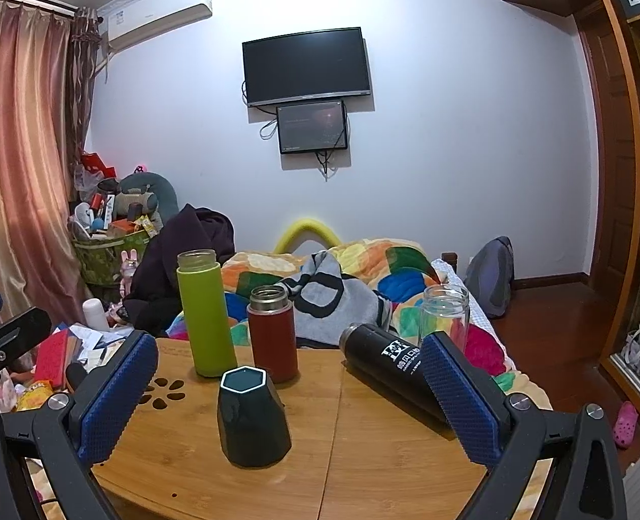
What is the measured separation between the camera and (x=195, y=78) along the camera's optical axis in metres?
1.695

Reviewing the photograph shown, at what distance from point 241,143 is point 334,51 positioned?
32.17 inches

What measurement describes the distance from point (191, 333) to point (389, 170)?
1.637m

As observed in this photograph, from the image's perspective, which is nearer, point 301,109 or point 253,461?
point 253,461

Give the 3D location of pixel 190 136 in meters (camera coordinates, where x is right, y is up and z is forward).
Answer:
(-0.839, 0.811, 1.823)

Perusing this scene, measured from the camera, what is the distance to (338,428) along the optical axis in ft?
1.030

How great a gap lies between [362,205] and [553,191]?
4.563 ft

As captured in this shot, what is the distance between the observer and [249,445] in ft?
0.828

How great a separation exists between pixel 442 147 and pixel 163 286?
167.1 cm

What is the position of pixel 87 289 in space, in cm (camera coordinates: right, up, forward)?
(-155.9, -22.2, 169.3)

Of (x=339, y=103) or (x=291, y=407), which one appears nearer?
(x=291, y=407)

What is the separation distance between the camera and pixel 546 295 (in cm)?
183.2

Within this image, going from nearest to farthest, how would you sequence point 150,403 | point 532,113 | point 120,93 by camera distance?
point 150,403, point 532,113, point 120,93

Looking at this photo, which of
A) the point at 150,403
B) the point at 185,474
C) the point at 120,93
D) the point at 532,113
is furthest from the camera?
the point at 120,93

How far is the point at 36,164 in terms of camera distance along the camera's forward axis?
1303 millimetres

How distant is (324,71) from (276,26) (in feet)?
1.531

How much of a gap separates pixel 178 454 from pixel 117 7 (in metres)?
2.849

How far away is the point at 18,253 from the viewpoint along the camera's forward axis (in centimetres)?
119.5

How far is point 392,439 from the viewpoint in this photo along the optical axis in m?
0.291

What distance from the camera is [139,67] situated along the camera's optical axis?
167.6 cm

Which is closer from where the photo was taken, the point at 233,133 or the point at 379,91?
the point at 379,91

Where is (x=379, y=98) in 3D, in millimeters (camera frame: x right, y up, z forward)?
(373, 943, 1662)

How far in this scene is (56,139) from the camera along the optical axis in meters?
1.503
